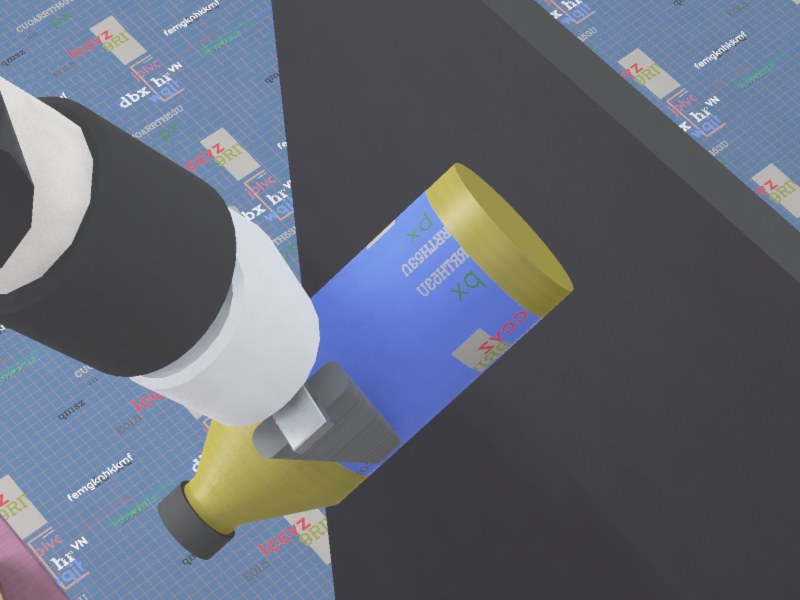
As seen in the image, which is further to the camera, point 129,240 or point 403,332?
point 403,332

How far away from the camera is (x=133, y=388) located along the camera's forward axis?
2.202 meters

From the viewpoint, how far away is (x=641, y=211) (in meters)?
1.067

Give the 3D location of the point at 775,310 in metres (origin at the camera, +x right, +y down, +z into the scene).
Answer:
(0.174, 0.005, 1.014)

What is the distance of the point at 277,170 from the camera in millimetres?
2349

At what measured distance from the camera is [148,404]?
219.1 centimetres

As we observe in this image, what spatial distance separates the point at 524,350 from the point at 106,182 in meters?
0.632

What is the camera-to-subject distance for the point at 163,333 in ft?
2.350

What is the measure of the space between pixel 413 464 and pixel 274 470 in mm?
750

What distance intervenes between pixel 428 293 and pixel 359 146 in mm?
516

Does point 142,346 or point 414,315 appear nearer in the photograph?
point 142,346

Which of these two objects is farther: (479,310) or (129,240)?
(479,310)

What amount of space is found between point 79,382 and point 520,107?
117.6 centimetres

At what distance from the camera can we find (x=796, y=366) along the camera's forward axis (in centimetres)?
102.8

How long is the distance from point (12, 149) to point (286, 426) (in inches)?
7.39

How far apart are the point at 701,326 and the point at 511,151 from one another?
143 millimetres

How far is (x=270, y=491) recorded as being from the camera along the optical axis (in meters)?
0.835

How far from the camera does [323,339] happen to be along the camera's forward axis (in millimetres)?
821

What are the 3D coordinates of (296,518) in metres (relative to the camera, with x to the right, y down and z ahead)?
(-0.100, 0.211, 2.116)

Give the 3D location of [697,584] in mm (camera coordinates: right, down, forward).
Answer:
(173, 165, 1273)

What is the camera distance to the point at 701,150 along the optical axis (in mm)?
1025
